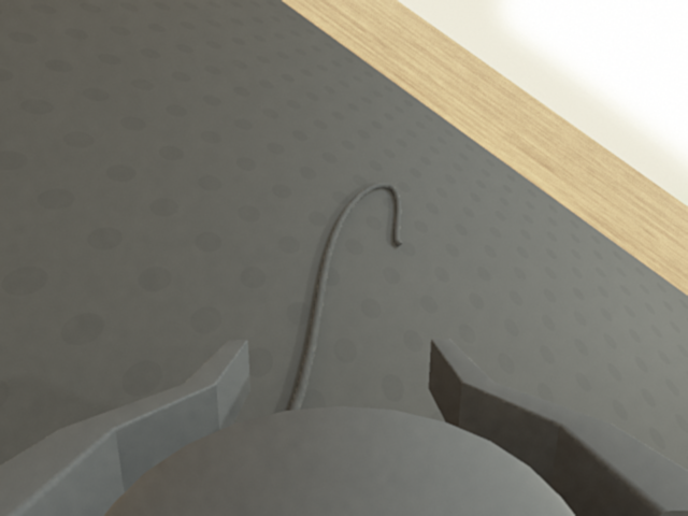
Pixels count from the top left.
Give the depth of the spot at (481,318) relative to the camera. [meters] Return JSON.
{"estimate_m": 0.226}
Give the depth of the spot at (549,283) relative to the camera. [meters] Return JSON.
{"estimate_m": 0.290}
Give the depth of the spot at (477,290) relative to the camera. [meters] Return JSON.
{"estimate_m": 0.243}
Give the depth of the spot at (194,95) relative to the camera. [meters] Return JSON.
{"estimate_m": 0.244}
